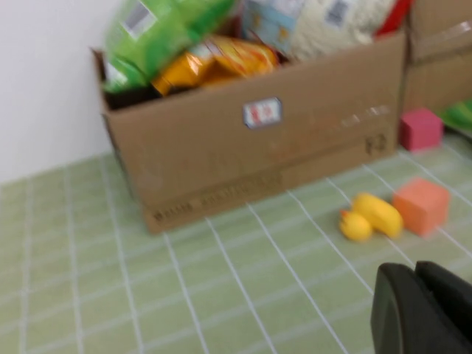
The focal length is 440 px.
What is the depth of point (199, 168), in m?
0.448
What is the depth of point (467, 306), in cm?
8.8
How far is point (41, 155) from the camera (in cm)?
62.6
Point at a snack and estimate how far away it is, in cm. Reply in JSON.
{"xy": [222, 59], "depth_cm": 46.5}
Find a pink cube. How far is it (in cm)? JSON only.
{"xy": [422, 128], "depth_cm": 51.4}
